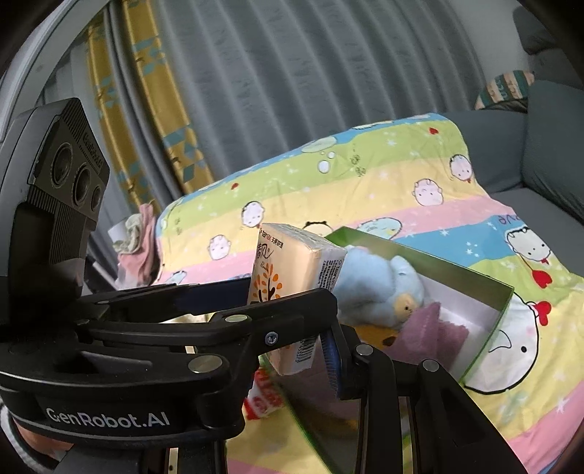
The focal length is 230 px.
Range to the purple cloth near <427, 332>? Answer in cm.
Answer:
It's roughly 14.2 centimeters from the lens.
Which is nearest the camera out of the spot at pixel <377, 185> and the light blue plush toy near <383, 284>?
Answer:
Should be the light blue plush toy near <383, 284>.
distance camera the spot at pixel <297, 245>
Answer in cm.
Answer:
About 9.9 centimeters.
